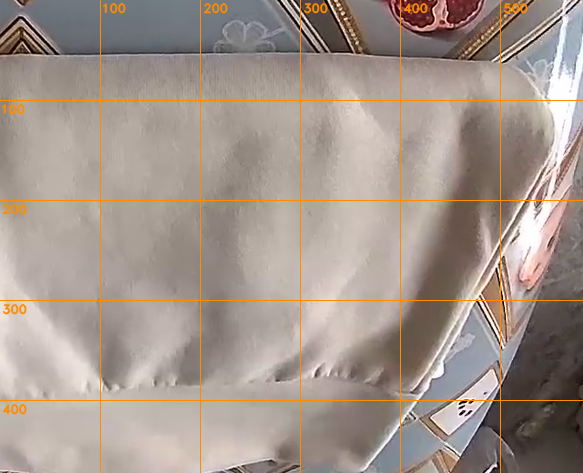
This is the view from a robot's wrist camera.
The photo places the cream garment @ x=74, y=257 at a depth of 20.6 cm.
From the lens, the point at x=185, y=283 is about 22.3 cm away.
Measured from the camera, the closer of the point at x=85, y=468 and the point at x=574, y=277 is the point at x=85, y=468.
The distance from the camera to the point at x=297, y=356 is 26.4 cm.
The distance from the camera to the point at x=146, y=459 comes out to 29.6 cm.
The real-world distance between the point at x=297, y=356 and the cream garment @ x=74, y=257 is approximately 11.5 cm.
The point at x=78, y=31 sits 17.9 cm from the camera.
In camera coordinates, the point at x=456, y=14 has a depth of 20.5 cm.
